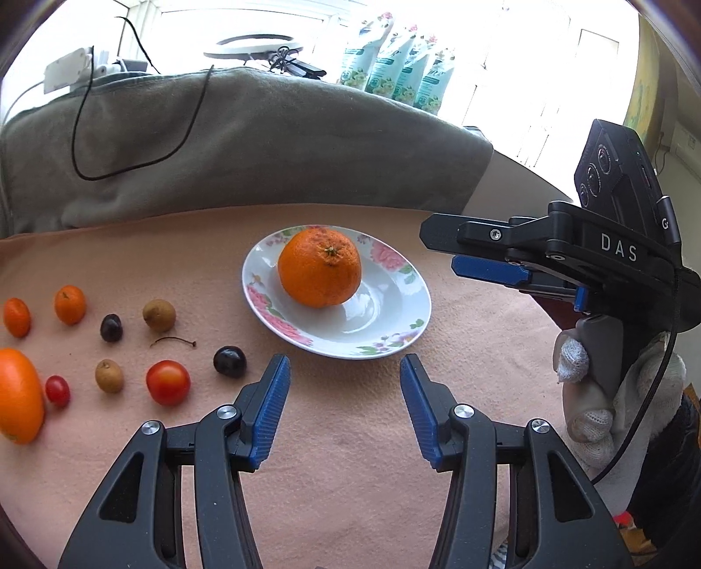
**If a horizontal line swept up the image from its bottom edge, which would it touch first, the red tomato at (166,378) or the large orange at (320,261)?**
the red tomato

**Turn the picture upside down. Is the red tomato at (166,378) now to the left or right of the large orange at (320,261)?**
right

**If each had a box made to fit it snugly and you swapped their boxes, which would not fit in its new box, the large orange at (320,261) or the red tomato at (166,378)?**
the large orange

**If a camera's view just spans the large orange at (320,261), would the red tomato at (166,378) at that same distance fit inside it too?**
yes

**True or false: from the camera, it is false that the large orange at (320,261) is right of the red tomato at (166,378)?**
false

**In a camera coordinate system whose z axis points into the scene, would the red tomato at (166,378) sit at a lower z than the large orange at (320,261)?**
yes

